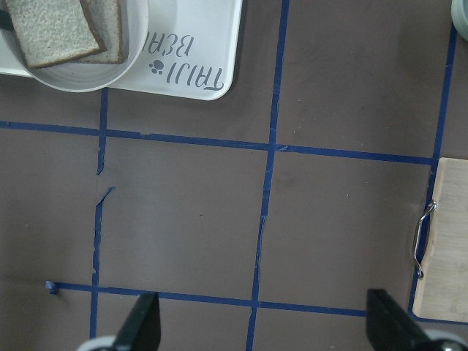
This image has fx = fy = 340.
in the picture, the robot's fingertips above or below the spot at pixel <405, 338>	above
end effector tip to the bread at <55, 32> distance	44cm
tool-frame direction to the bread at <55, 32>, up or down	up
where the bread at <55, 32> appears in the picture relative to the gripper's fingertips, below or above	above
